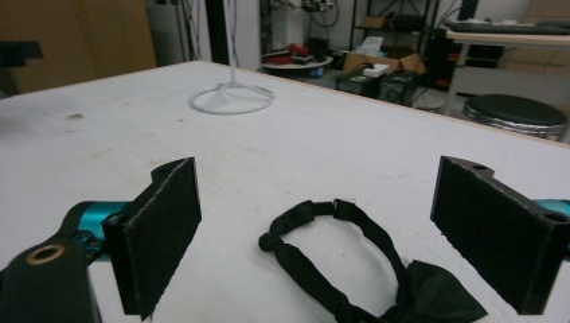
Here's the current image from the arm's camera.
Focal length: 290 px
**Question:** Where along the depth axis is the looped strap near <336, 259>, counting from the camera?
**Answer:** 0.204 metres or so.

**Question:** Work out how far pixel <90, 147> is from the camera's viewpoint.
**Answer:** Close to 0.341 metres.

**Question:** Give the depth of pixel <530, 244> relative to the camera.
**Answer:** I'd say 0.065 metres.

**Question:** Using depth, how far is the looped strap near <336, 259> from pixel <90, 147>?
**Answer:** Around 0.309 metres, point to point.

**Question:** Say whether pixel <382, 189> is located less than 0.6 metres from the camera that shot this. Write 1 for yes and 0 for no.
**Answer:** 1

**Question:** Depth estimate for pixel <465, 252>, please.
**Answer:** Maybe 0.087 metres.

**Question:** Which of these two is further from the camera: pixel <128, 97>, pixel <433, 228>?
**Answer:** Pixel <128, 97> is deeper.

